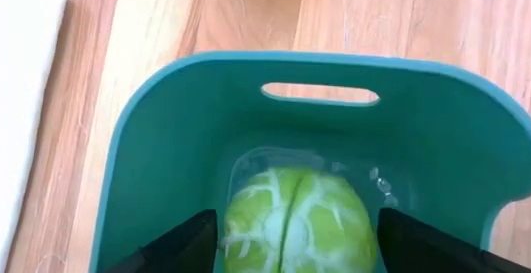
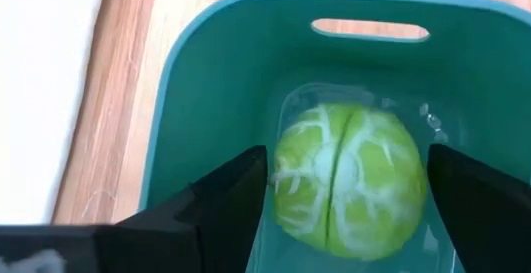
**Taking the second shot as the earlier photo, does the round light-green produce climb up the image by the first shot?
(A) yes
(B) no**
B

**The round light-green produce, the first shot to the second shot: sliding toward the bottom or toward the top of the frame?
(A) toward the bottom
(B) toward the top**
B

